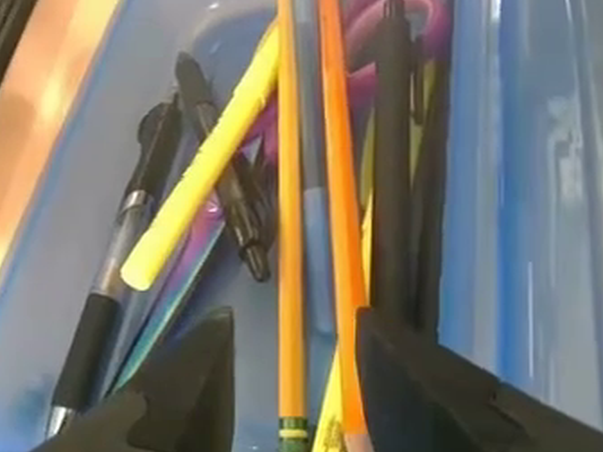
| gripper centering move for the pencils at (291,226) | 0.1 cm left, 0.4 cm up |
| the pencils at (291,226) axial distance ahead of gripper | 5.2 cm |
